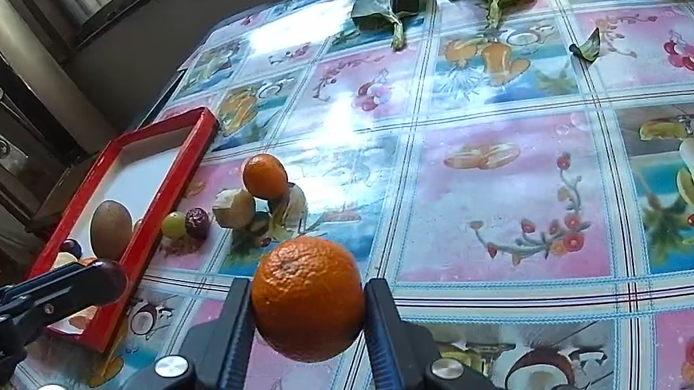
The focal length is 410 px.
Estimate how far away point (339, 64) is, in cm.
42.7
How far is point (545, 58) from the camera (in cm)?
28.0
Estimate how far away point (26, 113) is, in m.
1.593
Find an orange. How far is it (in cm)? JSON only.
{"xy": [305, 286], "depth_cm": 10.1}
